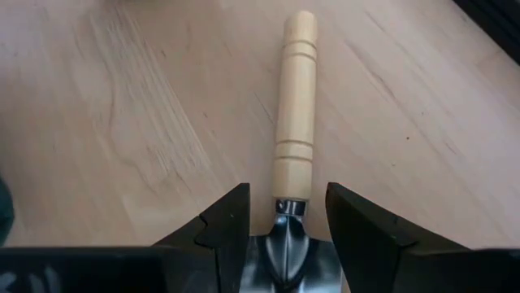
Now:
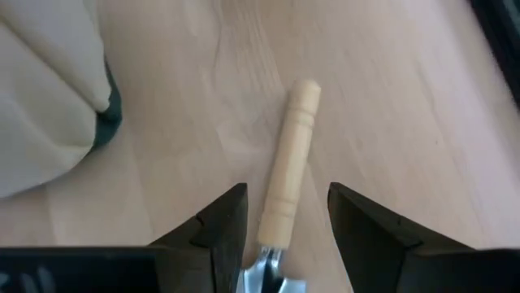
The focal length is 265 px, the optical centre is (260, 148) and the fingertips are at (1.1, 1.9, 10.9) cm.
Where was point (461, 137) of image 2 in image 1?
[438, 118]
